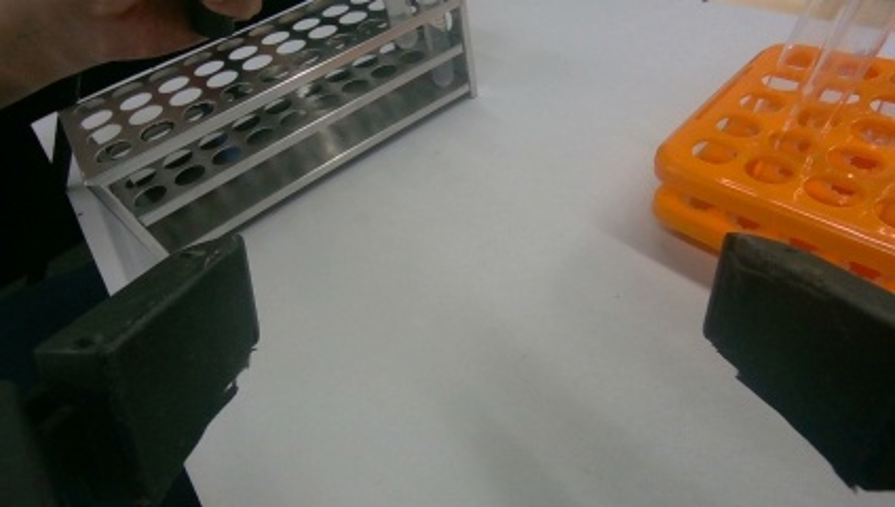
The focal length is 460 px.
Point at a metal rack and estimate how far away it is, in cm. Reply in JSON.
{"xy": [199, 159], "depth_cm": 26.9}
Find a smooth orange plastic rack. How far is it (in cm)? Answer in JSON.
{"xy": [769, 178], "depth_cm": 18.5}
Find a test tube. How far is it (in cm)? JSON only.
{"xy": [435, 32], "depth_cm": 30.8}
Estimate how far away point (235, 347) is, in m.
0.080
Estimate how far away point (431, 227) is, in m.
0.264
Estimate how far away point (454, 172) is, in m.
0.293
